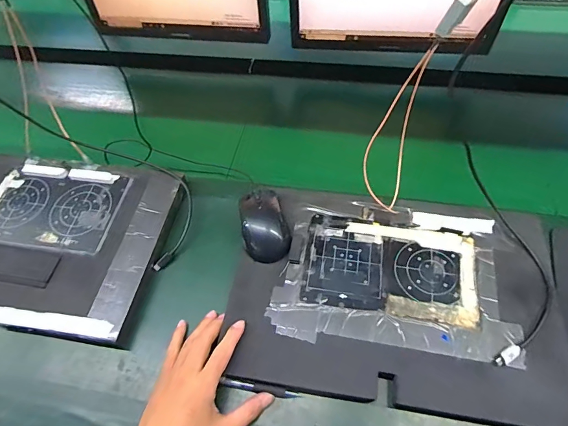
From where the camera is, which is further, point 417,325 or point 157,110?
point 157,110

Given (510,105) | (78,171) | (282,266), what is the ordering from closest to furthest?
(282,266) < (78,171) < (510,105)

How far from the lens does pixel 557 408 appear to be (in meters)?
0.377

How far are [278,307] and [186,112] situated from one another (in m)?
0.672

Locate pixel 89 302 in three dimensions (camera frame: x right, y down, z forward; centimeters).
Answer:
(-24.3, 11.2, 46.5)

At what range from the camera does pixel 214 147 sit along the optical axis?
0.663 meters

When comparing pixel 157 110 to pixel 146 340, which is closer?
pixel 146 340

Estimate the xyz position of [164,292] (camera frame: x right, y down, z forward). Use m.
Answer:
(-0.160, 0.107, 0.499)

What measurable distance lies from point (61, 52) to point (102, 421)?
73.6cm

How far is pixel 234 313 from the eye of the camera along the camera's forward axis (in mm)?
447

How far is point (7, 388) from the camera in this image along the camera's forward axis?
43.4cm

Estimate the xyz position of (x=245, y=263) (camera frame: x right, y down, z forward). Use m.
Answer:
(-0.051, 0.066, 0.486)

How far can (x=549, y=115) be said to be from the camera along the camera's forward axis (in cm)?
66.5

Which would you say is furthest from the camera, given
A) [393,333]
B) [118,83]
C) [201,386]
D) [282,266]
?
[118,83]

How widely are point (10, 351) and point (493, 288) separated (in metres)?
0.596

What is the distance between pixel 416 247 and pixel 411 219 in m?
0.042

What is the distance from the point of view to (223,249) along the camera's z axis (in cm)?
53.5

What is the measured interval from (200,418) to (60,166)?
17.41 inches

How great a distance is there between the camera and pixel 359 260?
0.480m

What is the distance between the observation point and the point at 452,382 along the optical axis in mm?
402

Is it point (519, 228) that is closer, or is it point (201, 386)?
point (201, 386)

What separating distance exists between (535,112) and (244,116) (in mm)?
634

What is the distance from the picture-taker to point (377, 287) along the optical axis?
46.0 centimetres
